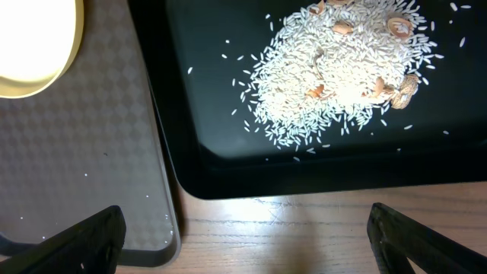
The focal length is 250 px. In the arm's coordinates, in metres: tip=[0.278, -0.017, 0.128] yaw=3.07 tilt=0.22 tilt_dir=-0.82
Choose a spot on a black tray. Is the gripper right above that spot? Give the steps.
Black tray: at (218, 153)
Where the gripper would land: (266, 132)
Gap right in the image ≈ -0.046 m
Gap up in the image ≈ -0.024 m
Image right, in the arm's axes = (cos(yaw), sin(yaw)) = (cos(3.07), sin(3.07)) = (-0.997, 0.072)
Image up, in the arm's axes = (-sin(yaw), cos(yaw)) = (-0.072, -0.997)
Move = gap right × image right + gap up × image up = -0.046 × (-0.997, 0.072) + (-0.024) × (-0.072, -0.997) = (0.048, 0.021) m
Goal = tip + move = (0.278, -0.017) + (0.048, 0.021) = (0.326, 0.004) m
Length of the move = √(0.048² + 0.021²) = 0.052 m
Lined up (within 0.02 m)? 0.052 ≥ 0.02, so no
